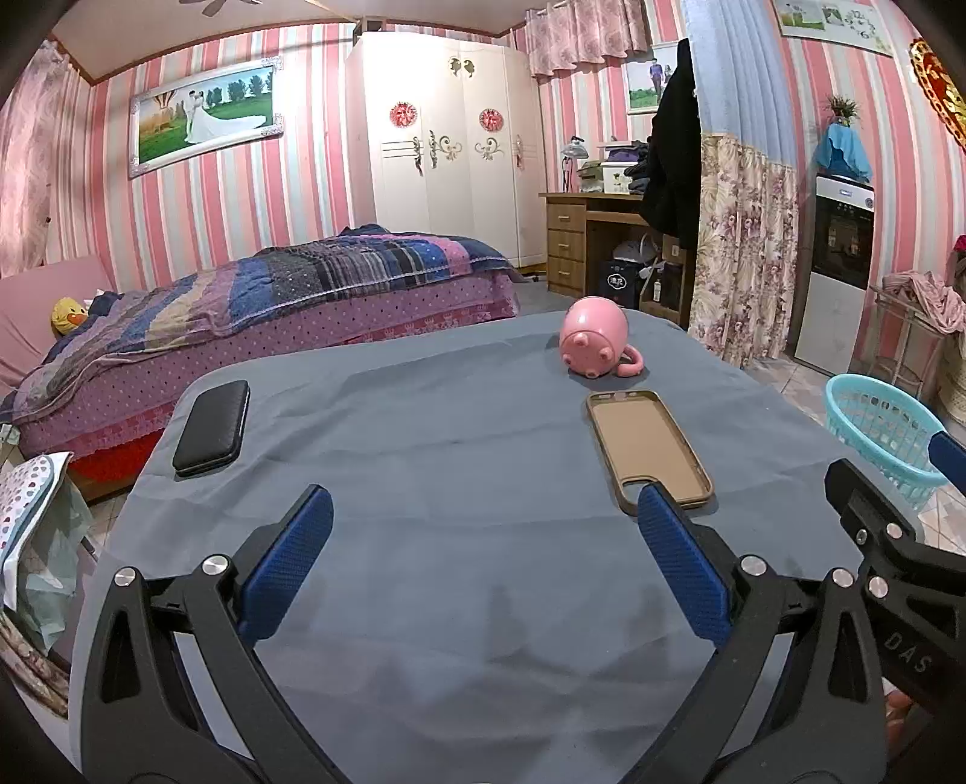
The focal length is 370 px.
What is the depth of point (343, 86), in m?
2.209
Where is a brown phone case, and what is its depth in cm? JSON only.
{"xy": [649, 450], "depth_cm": 28.3}
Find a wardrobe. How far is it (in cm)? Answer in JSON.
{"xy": [447, 151], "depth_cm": 242.0}
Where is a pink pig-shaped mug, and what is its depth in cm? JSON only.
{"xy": [593, 339], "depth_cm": 37.7}
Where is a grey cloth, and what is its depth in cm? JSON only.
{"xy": [459, 459], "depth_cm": 29.6}
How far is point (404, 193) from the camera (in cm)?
239.0
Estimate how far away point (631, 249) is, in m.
2.205
